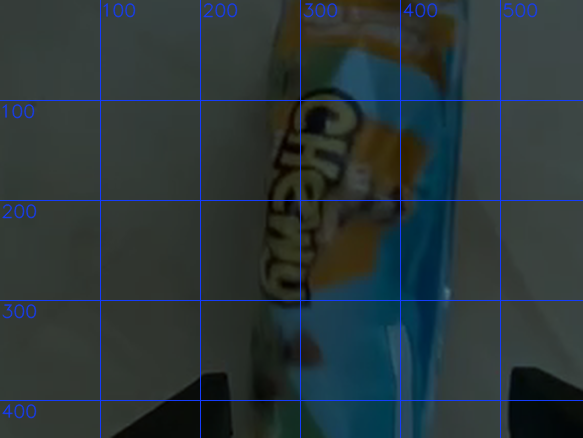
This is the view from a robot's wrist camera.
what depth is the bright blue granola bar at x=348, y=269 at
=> 10.4 cm
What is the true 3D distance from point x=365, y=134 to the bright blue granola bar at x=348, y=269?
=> 2.1 cm
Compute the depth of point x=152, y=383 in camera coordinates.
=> 14.1 cm
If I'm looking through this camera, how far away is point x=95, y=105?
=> 12.7 cm
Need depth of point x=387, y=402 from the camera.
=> 10.7 cm
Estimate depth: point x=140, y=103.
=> 12.8 cm
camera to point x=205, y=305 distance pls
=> 13.7 cm
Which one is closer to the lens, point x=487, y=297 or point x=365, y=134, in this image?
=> Point x=365, y=134
